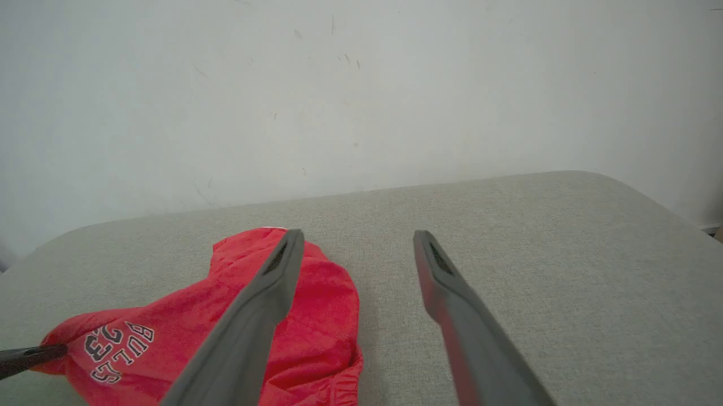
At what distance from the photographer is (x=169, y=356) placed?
22.2 centimetres

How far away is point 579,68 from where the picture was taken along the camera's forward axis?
0.494m

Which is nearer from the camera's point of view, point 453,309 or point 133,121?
point 453,309

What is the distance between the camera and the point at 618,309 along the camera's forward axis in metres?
0.237

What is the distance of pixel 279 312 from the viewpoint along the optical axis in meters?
0.083

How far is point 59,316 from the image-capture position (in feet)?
1.015

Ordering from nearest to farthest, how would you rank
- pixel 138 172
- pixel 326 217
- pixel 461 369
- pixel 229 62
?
pixel 461 369 < pixel 326 217 < pixel 229 62 < pixel 138 172

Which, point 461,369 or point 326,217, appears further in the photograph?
point 326,217

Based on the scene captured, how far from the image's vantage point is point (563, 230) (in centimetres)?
33.5

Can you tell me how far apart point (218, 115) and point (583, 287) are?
639 millimetres

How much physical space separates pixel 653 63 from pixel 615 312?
542 mm

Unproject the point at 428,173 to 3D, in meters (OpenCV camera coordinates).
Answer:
(0.155, -0.066, 0.626)

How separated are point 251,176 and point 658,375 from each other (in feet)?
2.221

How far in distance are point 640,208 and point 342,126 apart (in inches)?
19.40

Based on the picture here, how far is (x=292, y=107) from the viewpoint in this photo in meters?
0.550

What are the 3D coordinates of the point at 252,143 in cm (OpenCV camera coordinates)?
(-22.8, -12.7, 59.4)

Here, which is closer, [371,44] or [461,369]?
[461,369]

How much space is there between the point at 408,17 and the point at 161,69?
0.463 meters

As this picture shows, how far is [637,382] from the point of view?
0.618 feet

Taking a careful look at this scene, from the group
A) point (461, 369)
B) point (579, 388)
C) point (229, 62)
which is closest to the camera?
point (461, 369)

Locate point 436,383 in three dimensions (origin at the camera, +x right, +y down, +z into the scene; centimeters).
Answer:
(5.9, 13.7, 20.8)

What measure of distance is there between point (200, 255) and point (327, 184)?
328mm

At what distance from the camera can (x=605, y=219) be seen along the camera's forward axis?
34.7 centimetres
